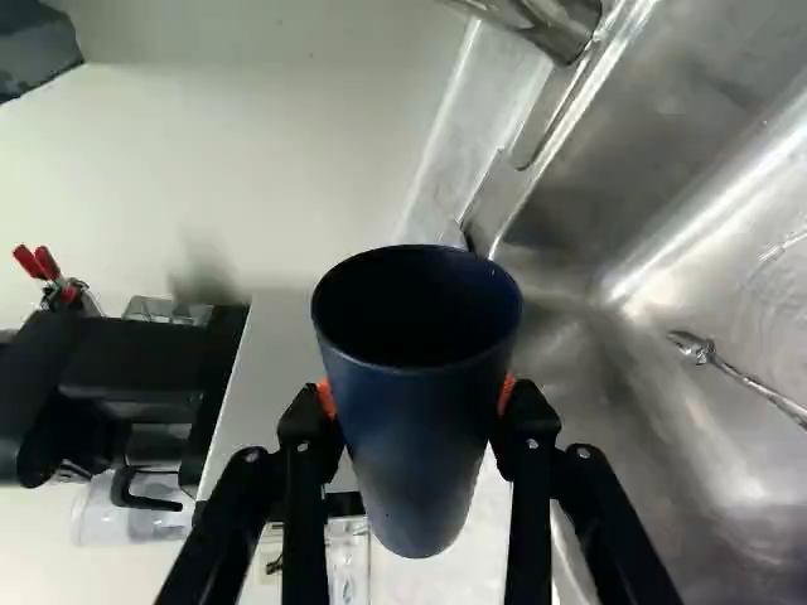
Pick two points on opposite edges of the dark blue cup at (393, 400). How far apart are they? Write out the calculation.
Physical size ≈ 14.0 cm
Edge pixels: (367, 509), (431, 246)
Apparent size = √((431 - 367)² + (509 - 246)²) = 271 px
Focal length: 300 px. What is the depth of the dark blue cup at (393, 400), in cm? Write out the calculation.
Depth = focal length · physical size / apparent size = 300 · 14.0 / 271 = 15.5 cm
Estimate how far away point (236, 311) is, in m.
0.543
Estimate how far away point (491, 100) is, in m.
0.383
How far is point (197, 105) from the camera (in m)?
0.380
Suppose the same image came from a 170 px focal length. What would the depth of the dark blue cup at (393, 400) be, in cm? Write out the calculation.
Depth = focal length · physical size / apparent size = 170 · 14.0 / 271 = 8.8 cm
